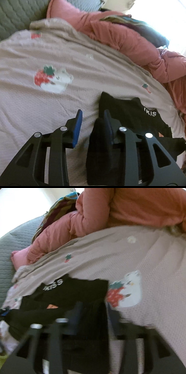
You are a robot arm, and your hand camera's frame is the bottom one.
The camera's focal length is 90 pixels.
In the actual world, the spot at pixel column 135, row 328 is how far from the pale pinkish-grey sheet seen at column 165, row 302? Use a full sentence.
In the real scene, the spot at pixel column 135, row 328 and the pale pinkish-grey sheet seen at column 165, row 302 are separated by 11.2 cm, point to point.

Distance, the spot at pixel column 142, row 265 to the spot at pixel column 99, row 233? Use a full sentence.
distance from the spot at pixel column 142, row 265 to the spot at pixel column 99, row 233 is roughly 27.5 cm

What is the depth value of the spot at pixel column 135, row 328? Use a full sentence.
In this image, the depth of the spot at pixel column 135, row 328 is roughly 6.3 cm.

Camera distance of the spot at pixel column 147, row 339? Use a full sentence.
Seen from the camera, the spot at pixel column 147, row 339 lies at a depth of 4.9 cm.

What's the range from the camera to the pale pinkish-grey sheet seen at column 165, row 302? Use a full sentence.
Looking through the camera, the pale pinkish-grey sheet seen at column 165, row 302 is about 11.8 cm away.

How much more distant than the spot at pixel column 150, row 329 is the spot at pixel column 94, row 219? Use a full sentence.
The spot at pixel column 94, row 219 is farther from the camera than the spot at pixel column 150, row 329 by 27.3 cm.

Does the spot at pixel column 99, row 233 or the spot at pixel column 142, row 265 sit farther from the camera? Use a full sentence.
Of the spot at pixel column 99, row 233 and the spot at pixel column 142, row 265, the more distant from the viewpoint is the spot at pixel column 99, row 233.

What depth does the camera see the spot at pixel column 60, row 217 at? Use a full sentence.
The range from the camera to the spot at pixel column 60, row 217 is 43.8 cm.

